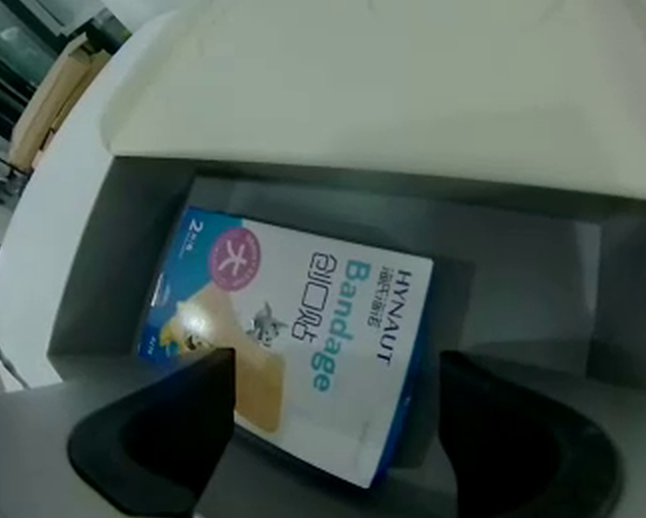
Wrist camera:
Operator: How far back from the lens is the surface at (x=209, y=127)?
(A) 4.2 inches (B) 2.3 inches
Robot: A
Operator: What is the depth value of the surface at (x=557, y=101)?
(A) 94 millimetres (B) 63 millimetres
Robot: B
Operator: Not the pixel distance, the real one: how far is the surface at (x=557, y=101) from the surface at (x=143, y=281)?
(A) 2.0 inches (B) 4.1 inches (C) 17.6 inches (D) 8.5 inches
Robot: D
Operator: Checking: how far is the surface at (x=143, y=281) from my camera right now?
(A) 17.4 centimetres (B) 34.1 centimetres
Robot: A
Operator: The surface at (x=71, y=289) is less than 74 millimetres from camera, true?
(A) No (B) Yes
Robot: A
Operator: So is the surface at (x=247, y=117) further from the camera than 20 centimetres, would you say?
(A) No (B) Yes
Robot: A
